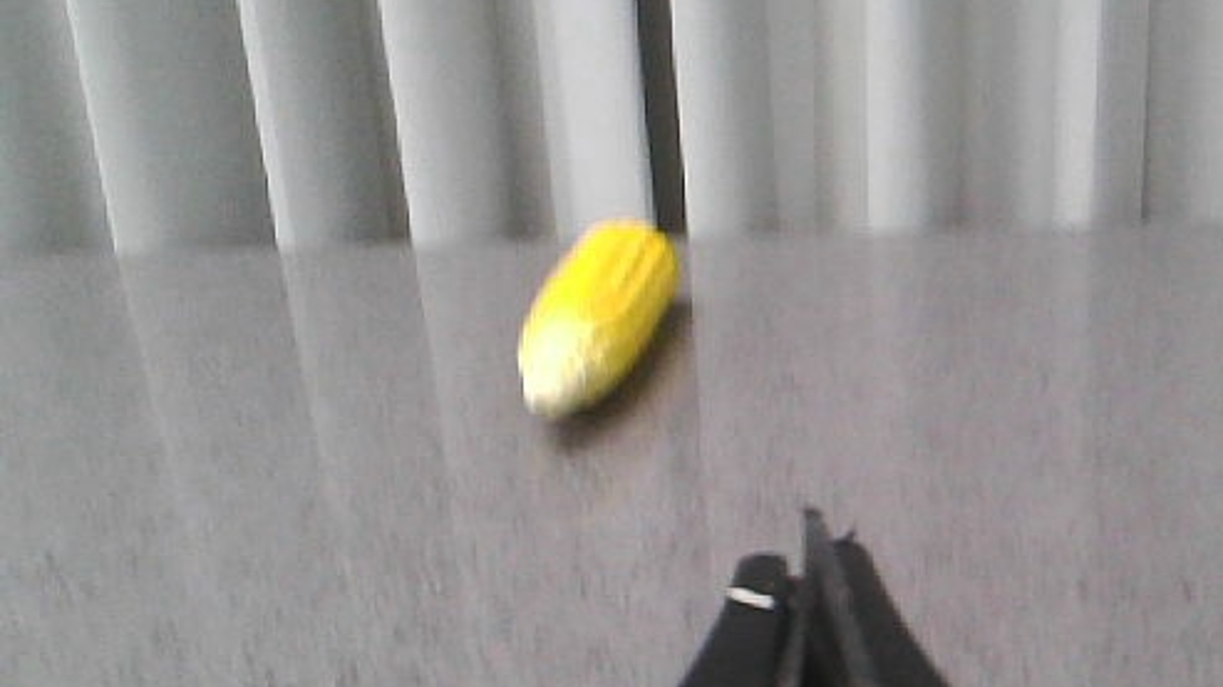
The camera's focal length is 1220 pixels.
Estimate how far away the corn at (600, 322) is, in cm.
51.3
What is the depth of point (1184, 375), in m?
0.504
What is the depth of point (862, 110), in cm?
73.1
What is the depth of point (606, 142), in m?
0.750
